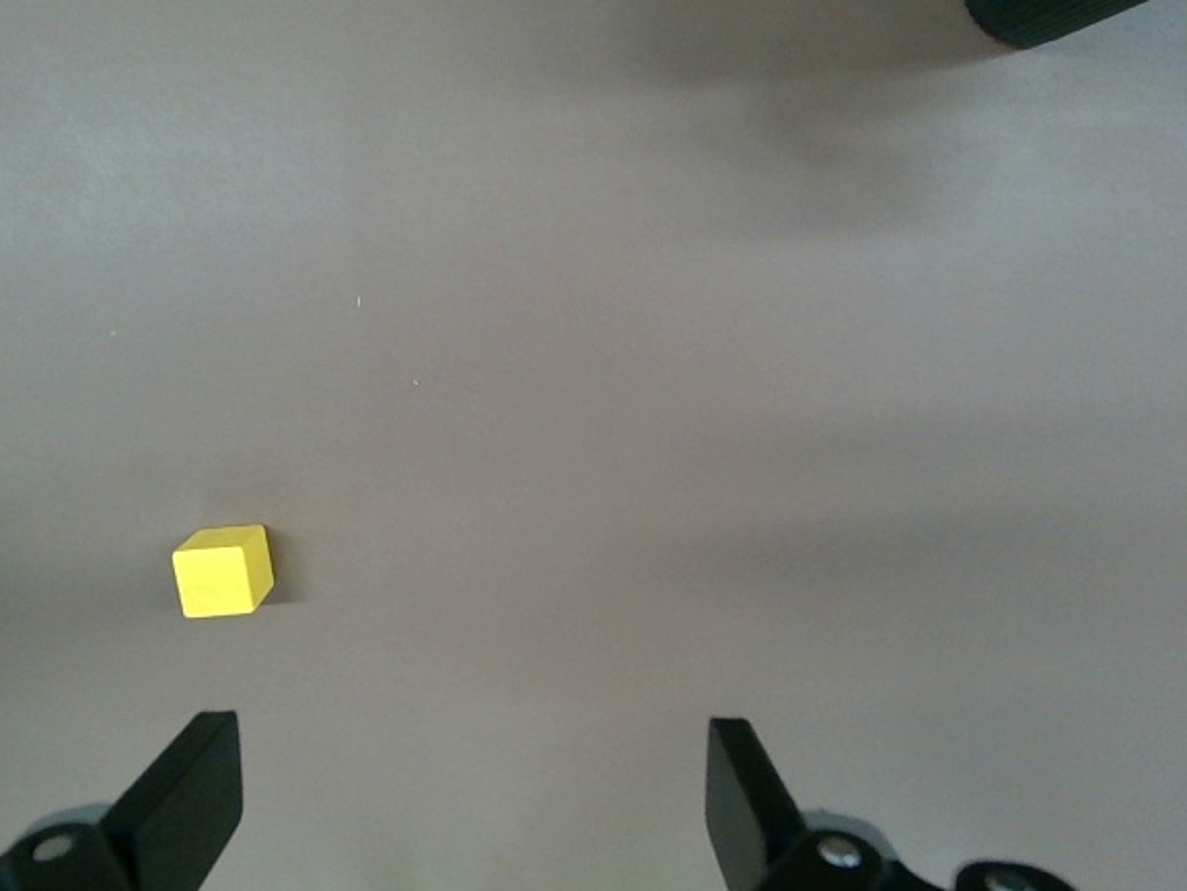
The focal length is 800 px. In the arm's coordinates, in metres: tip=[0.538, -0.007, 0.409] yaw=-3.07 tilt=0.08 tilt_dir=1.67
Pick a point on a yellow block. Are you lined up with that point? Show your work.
Yellow block: pixel (225, 566)
Spot straight below the gripper: (511, 417)
Error right in the picture ≈ -0.194 m
Error up in the picture ≈ -0.091 m
Picture right, in the arm's axes = (cos(yaw), sin(yaw)) = (cos(-3.07), sin(-3.07)) = (-0.997, -0.072)
Picture up, in the arm's axes = (-sin(yaw), cos(yaw)) = (0.072, -0.997)
Move = error right * picture right + error up * picture up = -0.194 * (-0.997, -0.072) + (-0.091) * (0.072, -0.997) = (0.187, 0.105) m
Goal = tip + move = (0.538, -0.007) + (0.187, 0.105) = (0.725, 0.098) m
Length of the move = sqrt(0.187^2 + 0.105^2) = 0.214 m
Lined up (within 0.02 m)? 0.214 >= 0.02, so no
